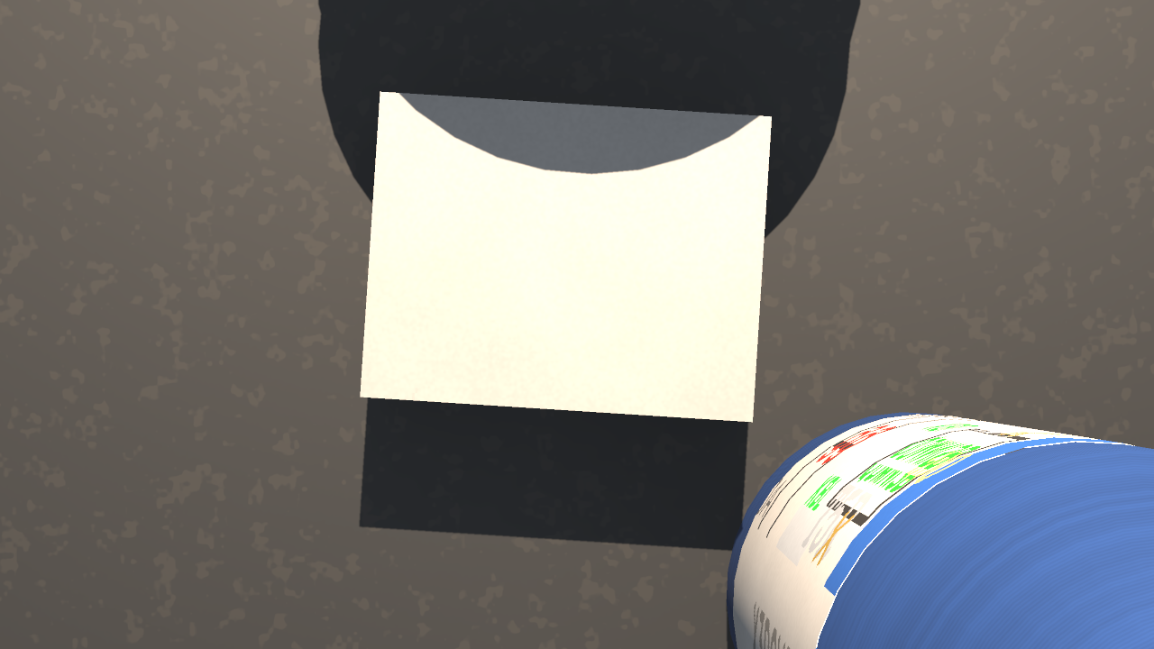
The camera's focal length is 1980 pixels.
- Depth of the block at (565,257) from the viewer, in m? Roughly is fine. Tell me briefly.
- I'd estimate 0.30 m.
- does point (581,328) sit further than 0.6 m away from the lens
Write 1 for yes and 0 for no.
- 0
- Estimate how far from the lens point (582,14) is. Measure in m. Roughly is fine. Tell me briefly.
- 0.33 m from the camera.
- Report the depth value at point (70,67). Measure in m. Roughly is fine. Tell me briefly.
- Depth: 0.33 m.
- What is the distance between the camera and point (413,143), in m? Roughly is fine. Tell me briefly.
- Around 0.30 m.
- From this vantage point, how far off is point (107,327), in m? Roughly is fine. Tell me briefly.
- 0.33 m.
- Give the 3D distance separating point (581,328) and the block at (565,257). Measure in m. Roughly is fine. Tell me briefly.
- About 0.01 m apart.
